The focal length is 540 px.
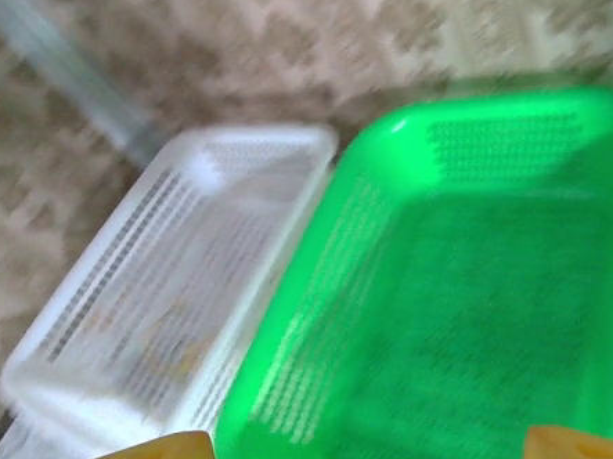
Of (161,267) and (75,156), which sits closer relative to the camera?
(161,267)

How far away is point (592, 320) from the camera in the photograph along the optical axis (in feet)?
1.277

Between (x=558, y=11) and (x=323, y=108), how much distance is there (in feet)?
0.952

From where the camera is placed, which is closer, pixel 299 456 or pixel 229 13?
pixel 299 456

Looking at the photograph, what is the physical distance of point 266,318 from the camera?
1.410 ft

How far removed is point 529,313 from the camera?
1.378ft

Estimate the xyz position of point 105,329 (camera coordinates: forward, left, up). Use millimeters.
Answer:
(626, 224, -113)

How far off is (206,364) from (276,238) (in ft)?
0.397

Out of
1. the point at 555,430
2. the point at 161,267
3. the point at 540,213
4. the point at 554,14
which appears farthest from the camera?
the point at 161,267

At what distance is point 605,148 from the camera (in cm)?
41.2

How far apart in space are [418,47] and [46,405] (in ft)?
1.599

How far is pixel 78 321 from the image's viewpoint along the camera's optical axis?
1.980 feet

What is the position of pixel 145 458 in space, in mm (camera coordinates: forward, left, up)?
(81, 24, -34)

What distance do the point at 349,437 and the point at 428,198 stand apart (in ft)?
0.808

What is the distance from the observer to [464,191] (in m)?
0.526

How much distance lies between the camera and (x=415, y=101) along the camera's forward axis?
0.557m

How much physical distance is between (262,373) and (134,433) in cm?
17.3

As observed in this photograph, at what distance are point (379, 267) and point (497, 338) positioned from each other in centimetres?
13.3

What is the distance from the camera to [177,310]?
0.638 meters

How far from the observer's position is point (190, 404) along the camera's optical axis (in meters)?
0.410

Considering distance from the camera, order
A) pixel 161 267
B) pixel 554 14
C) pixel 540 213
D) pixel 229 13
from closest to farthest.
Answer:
pixel 554 14
pixel 540 213
pixel 229 13
pixel 161 267

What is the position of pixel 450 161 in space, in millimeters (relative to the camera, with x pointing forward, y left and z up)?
(516, -140, 66)
